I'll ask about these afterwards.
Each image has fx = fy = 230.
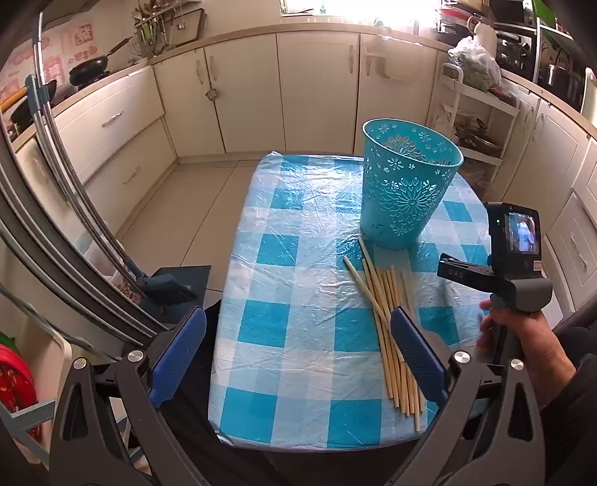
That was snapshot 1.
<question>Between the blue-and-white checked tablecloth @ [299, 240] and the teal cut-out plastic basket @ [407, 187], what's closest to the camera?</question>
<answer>the teal cut-out plastic basket</answer>
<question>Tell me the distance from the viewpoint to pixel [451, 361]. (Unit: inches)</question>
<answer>2.4in</answer>
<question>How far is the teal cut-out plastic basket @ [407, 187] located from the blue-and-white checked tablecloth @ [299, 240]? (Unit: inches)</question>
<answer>6.8in</answer>
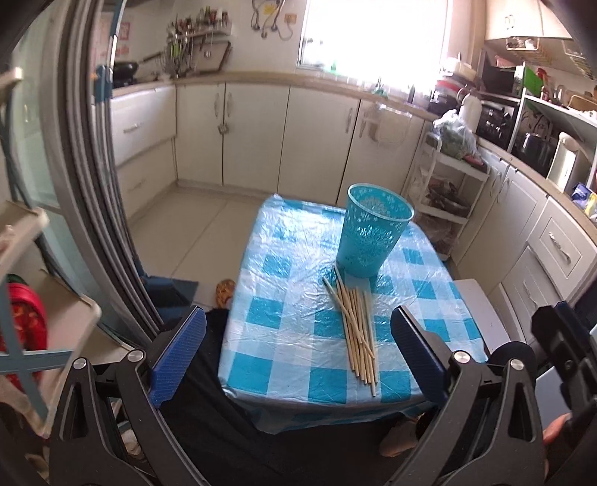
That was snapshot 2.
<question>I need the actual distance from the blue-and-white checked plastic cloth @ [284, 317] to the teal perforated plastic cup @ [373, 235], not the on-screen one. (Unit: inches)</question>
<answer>8.3in</answer>
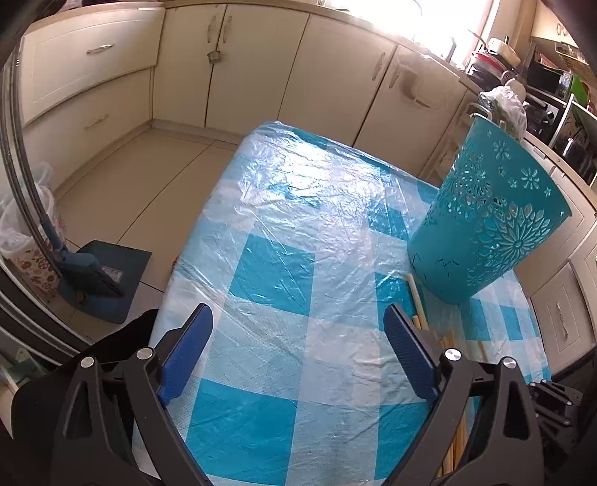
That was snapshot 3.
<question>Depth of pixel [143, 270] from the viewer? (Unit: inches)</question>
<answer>21.1in</answer>
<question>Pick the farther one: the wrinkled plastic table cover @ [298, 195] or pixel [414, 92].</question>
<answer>pixel [414, 92]</answer>
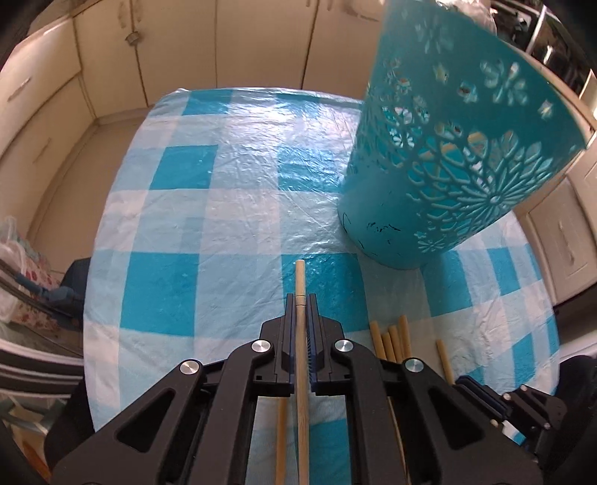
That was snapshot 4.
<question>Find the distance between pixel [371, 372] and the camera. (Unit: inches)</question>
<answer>2.4in</answer>
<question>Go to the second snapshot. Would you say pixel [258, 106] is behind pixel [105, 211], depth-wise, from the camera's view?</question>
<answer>yes</answer>
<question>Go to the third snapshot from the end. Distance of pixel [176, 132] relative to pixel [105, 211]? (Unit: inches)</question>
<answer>47.7in</answer>
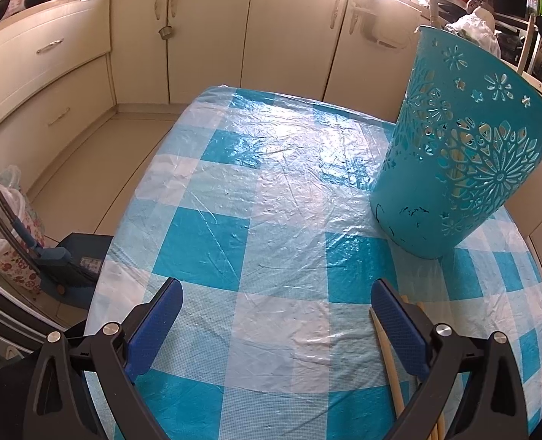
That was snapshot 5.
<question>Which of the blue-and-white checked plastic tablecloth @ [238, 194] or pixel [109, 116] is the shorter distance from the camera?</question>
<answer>the blue-and-white checked plastic tablecloth @ [238, 194]</answer>
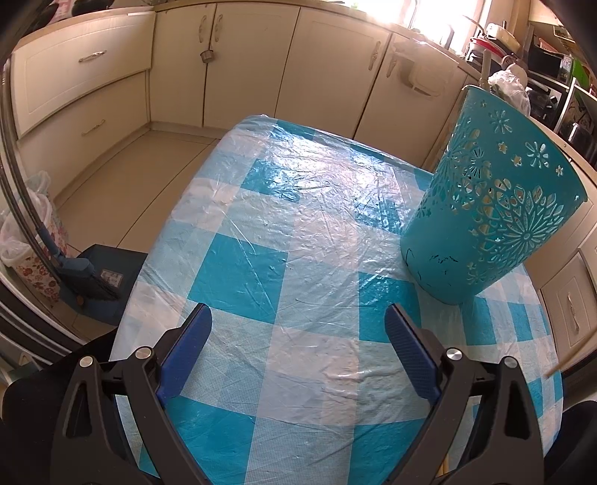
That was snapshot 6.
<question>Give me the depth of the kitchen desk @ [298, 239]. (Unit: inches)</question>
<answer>7.0in</answer>
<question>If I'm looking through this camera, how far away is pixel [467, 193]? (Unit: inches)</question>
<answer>4.6in</answer>
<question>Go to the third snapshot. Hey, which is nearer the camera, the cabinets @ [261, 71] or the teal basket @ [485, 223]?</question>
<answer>the teal basket</answer>
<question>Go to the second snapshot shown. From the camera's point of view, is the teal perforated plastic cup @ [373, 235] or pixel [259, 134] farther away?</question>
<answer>pixel [259, 134]</answer>
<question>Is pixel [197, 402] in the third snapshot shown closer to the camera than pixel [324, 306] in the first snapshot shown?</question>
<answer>yes</answer>
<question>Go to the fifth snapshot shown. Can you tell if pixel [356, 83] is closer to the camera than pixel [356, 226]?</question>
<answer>no</answer>
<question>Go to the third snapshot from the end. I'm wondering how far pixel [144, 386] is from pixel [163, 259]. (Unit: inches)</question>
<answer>3.4in</answer>
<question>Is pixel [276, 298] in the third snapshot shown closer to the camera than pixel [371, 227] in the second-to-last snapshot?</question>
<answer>yes</answer>
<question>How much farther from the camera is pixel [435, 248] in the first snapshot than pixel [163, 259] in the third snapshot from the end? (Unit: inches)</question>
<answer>7.0in</answer>
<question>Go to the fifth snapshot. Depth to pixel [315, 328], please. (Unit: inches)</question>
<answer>4.9in</answer>
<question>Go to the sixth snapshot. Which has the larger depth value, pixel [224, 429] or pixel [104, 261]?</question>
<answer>pixel [104, 261]</answer>
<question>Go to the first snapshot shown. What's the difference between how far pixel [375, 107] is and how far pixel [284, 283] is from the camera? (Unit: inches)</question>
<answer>24.3in</answer>
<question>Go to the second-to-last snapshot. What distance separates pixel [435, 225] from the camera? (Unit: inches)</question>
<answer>5.4in</answer>
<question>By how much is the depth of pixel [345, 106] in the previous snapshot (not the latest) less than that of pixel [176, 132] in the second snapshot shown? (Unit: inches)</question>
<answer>11.3in</answer>
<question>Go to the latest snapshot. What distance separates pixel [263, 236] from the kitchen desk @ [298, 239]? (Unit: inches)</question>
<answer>1.1in</answer>
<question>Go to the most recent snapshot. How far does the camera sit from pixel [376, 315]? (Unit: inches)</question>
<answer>5.9in</answer>
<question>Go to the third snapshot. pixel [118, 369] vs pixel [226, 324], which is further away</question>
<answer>pixel [226, 324]</answer>
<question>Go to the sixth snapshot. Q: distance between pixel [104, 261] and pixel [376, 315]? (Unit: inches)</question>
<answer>28.7in</answer>
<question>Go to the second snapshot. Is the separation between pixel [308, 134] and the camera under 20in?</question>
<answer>no</answer>
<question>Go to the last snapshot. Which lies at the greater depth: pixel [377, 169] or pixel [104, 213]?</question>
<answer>pixel [104, 213]</answer>
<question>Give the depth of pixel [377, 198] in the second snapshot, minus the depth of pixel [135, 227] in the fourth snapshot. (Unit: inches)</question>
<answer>12.6in</answer>
